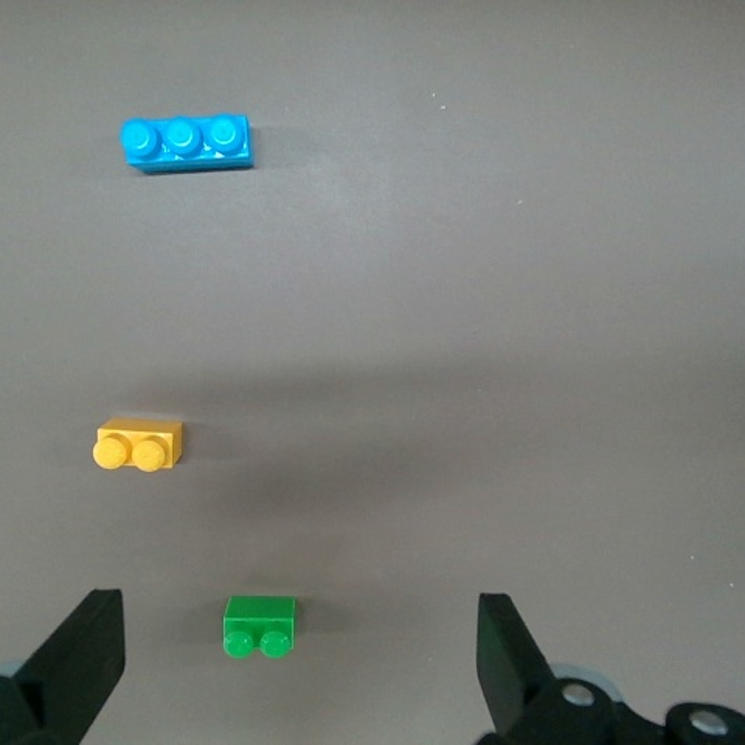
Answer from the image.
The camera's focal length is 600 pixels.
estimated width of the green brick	0.062 m
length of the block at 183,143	0.095 m
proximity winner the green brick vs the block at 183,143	The block
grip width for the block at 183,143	0.040 m
